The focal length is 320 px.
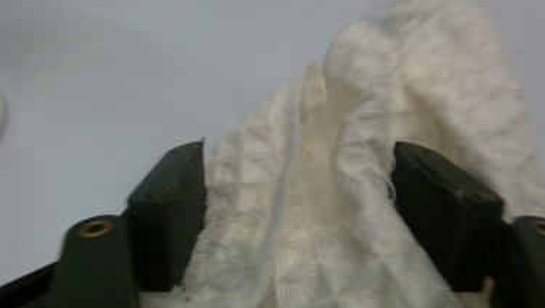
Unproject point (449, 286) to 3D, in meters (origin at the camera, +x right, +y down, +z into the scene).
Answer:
(0.040, 0.030, 0.072)

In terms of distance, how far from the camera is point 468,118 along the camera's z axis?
0.363ft

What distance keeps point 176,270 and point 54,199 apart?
92 mm

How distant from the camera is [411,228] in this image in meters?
0.085

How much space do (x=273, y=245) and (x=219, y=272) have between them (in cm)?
1.5

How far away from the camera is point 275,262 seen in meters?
0.079

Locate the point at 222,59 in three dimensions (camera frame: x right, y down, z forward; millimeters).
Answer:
(-28, -53, 176)

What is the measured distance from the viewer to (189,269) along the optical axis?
0.079 metres

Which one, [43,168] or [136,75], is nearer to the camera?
[43,168]

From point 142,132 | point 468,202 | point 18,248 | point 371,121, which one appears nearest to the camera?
point 468,202

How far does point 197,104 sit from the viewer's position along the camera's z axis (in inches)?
6.27

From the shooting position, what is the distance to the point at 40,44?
17.8 centimetres

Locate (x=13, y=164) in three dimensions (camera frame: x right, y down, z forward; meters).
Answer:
(-0.115, 0.005, 0.140)

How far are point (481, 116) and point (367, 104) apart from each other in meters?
0.051

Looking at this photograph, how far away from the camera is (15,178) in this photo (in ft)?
0.448

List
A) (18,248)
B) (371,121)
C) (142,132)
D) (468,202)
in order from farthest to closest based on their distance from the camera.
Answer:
(142,132) → (18,248) → (371,121) → (468,202)

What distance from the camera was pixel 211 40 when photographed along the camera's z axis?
184 millimetres

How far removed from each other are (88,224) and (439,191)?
0.255 feet

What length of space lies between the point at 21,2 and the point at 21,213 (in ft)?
0.487

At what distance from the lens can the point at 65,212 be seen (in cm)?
13.0

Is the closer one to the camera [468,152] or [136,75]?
[468,152]

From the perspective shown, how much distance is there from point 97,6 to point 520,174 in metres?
0.235

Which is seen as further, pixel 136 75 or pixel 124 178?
pixel 136 75
